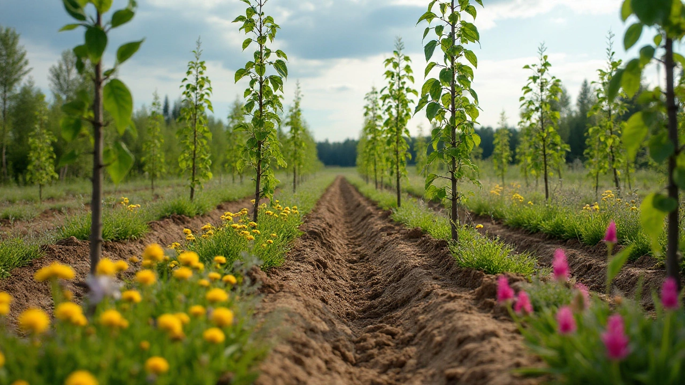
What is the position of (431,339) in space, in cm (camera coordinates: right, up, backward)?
(78, -128, -334)

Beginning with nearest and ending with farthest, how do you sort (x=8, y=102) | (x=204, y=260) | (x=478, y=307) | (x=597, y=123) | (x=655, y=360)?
(x=655, y=360)
(x=478, y=307)
(x=204, y=260)
(x=597, y=123)
(x=8, y=102)

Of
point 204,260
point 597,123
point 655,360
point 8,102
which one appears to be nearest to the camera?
point 655,360

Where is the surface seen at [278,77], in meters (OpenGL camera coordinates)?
(-1.03, 1.86, -6.21)

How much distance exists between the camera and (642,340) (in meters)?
2.06

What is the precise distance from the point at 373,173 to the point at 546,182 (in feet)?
45.7

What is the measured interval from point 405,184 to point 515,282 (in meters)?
19.8

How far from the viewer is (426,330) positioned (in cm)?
354

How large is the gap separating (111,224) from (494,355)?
22.2 ft

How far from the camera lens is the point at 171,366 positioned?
1898 millimetres

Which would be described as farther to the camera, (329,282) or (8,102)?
(8,102)

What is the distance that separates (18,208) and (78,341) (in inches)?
534

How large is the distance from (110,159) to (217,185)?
14.6 meters

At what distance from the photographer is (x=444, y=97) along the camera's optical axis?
5738 millimetres

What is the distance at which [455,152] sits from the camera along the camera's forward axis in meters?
5.51

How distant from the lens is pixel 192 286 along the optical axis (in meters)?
2.66

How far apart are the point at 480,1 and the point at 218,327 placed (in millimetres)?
5242

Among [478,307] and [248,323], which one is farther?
[478,307]

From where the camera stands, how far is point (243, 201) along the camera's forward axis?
15789 mm

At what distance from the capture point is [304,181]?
2880 cm

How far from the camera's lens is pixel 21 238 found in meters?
6.14

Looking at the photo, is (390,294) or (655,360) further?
(390,294)

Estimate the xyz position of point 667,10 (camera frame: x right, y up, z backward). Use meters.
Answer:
(2.06, 1.16, -2.44)
